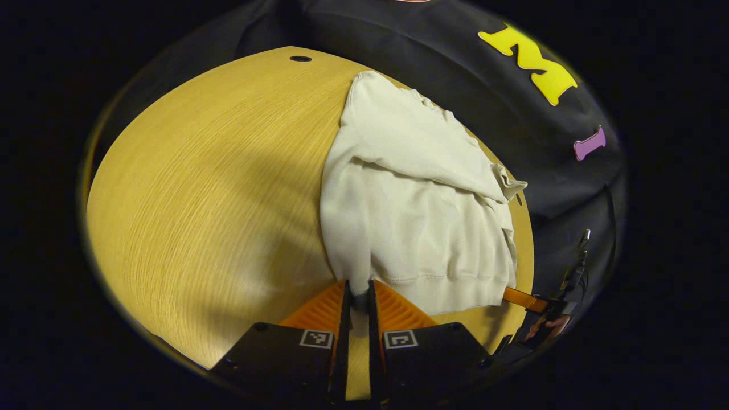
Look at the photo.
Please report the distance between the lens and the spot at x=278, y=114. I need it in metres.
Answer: It's about 0.171 m away.
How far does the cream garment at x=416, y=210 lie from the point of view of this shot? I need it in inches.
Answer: 7.3 in.
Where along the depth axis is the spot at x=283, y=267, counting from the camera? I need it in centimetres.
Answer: About 12.4 cm.
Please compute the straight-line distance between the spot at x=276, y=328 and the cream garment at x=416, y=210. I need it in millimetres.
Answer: Straight line: 169 mm.
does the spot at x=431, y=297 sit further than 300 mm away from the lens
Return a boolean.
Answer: false
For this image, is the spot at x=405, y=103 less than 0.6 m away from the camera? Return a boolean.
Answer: true
